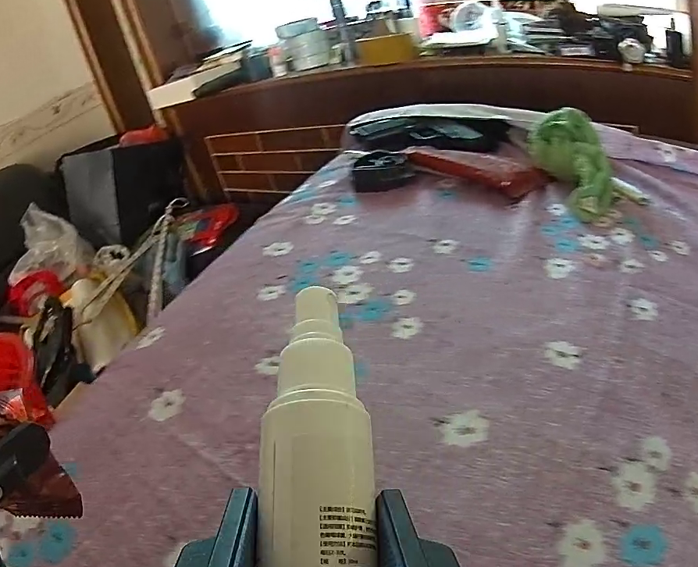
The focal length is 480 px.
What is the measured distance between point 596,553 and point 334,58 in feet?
3.325

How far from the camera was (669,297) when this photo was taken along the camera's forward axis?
0.281 meters

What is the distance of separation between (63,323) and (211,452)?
24.25 inches

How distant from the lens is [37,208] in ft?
3.257

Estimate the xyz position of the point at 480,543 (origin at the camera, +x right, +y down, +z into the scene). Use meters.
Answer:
(0.058, 0.106, 0.174)

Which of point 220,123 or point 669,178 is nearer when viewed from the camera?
point 669,178

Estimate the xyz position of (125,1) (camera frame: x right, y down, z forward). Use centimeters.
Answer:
(-56.2, -79.2, 102.7)

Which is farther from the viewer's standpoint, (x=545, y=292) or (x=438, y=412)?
(x=545, y=292)

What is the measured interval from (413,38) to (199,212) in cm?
66.7

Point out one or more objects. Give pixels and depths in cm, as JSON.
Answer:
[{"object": "white spray bottle", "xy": [317, 487], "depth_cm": 9.7}, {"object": "purple floral tablecloth", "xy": [633, 347], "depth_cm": 25.1}, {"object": "wrapper", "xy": [1, 421], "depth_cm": 14.6}]

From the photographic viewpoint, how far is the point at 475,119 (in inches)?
22.11

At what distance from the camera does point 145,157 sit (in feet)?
3.687

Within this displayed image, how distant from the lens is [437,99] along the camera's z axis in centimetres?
79.6

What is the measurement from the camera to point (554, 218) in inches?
15.41

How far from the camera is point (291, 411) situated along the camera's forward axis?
11.0cm

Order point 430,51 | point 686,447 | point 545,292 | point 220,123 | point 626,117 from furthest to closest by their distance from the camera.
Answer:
point 220,123 → point 430,51 → point 626,117 → point 545,292 → point 686,447

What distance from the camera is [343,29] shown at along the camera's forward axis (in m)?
0.936

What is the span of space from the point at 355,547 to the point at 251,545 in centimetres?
2.3
